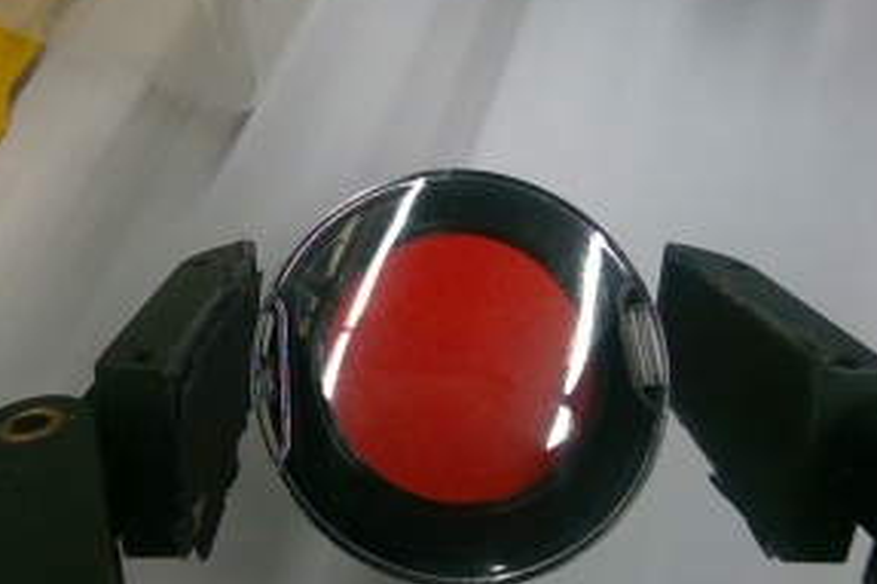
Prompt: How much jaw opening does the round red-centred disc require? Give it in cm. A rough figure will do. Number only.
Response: 3

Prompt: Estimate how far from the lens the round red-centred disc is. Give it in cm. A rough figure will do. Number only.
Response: 8

